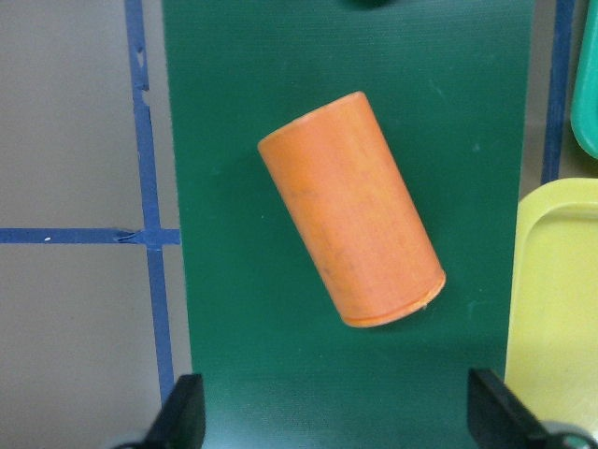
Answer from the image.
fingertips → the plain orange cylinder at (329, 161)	82 millimeters
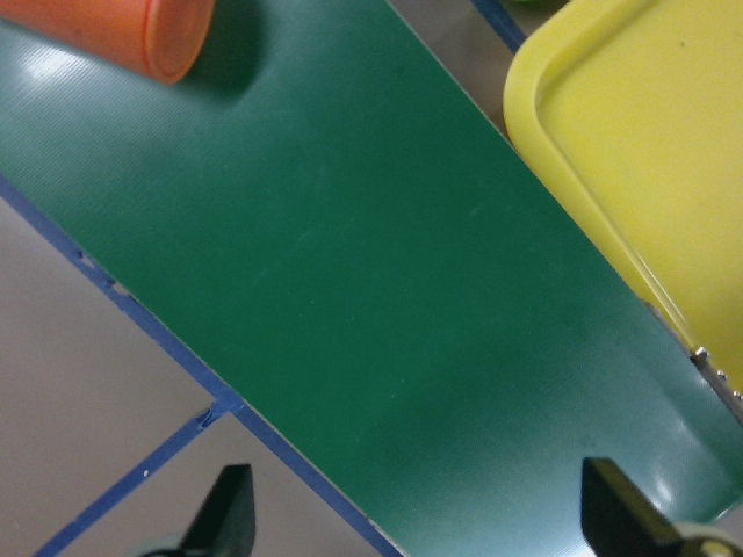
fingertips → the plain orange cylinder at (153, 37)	157 millimeters
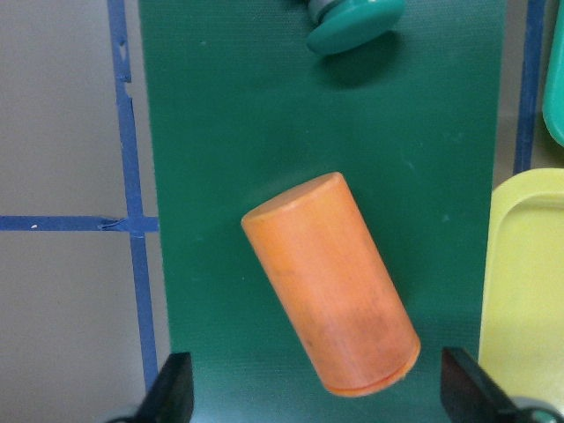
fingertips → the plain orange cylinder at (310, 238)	51 millimeters
